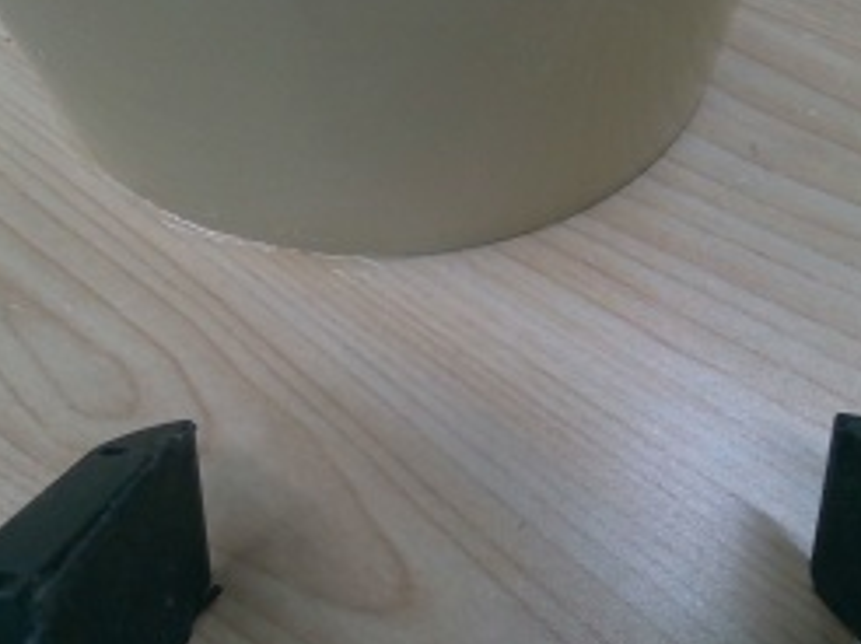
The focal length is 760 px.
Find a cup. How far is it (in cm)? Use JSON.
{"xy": [341, 117], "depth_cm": 10.1}
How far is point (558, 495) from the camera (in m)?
0.106
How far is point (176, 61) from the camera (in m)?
0.097
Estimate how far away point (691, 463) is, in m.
0.109
